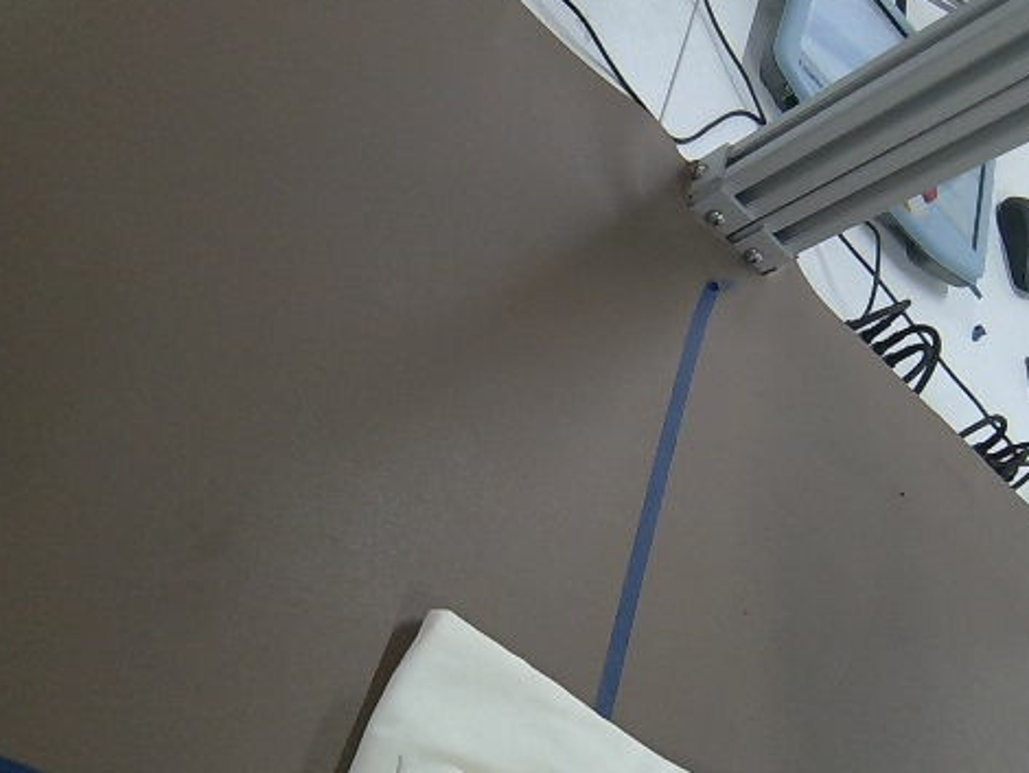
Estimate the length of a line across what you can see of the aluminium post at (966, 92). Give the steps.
True size ~ 6.4 cm
Endpoints: (934, 25), (997, 155)
Apparent size = sqrt((997 - 934)**2 + (155 - 25)**2) = 144 px
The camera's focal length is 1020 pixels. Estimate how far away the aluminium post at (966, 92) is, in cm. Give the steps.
Depth = focal length * true size / apparent size = 1020 * 6.4 / 144 = 45.3 cm
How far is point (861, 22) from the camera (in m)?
0.915
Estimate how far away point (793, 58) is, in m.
0.811
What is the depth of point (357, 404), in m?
0.378
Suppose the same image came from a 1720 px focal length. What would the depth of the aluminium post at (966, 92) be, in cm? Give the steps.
Depth = focal length * true size / apparent size = 1720 * 6.4 / 144 = 76.4 cm
